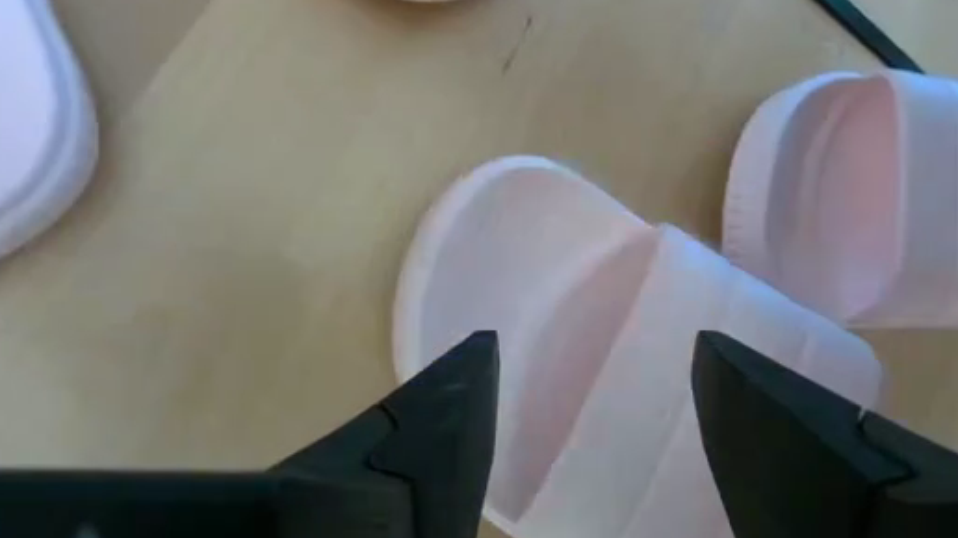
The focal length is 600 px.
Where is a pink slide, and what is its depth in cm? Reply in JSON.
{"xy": [647, 524], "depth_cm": 14.4}
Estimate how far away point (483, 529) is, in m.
0.180
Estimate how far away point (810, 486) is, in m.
0.067
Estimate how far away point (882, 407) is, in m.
0.277
